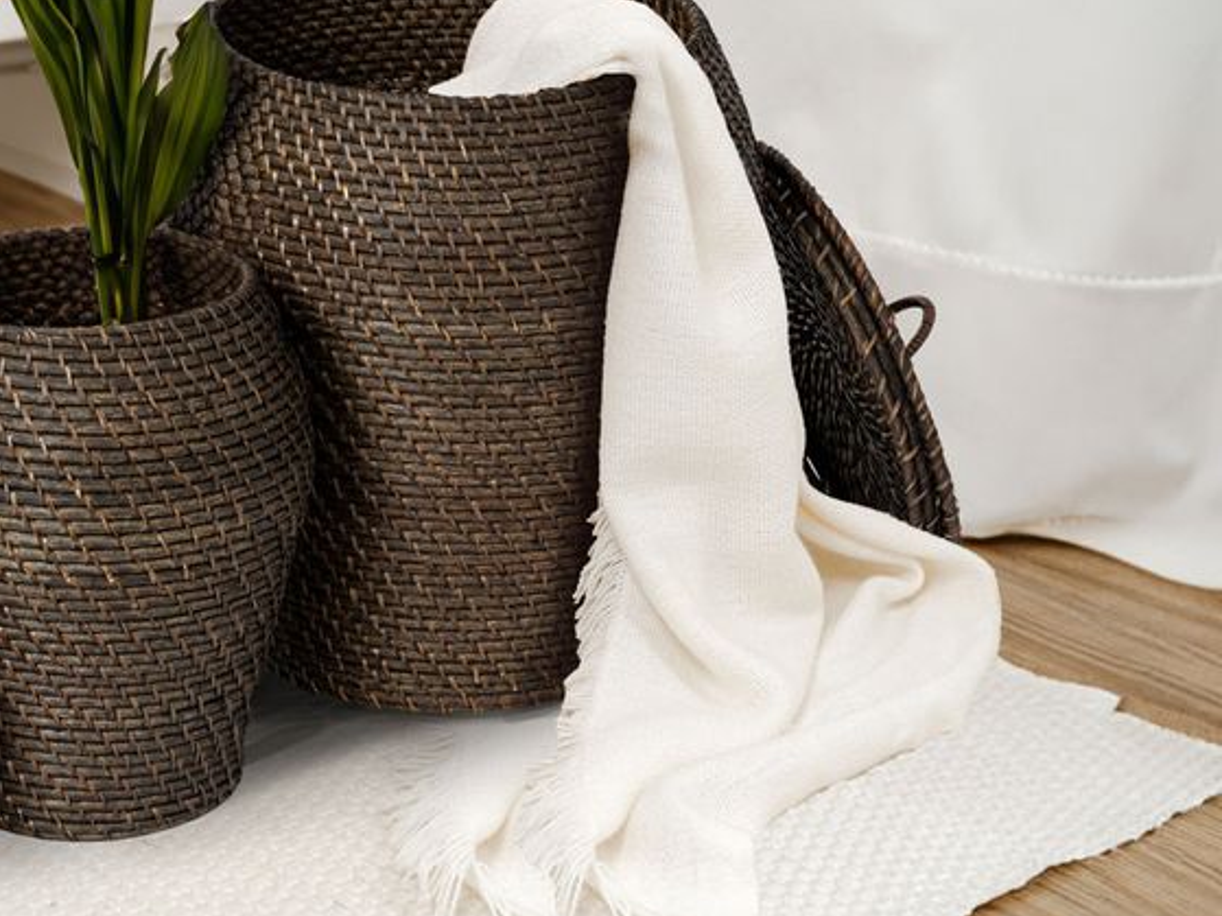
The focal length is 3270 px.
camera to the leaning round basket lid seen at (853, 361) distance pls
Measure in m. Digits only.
2.158

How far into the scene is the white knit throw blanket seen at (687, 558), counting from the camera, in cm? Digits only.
205.7

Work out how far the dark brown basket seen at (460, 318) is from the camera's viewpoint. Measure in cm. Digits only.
197.7

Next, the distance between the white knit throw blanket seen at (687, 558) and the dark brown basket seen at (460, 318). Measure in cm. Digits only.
22.4

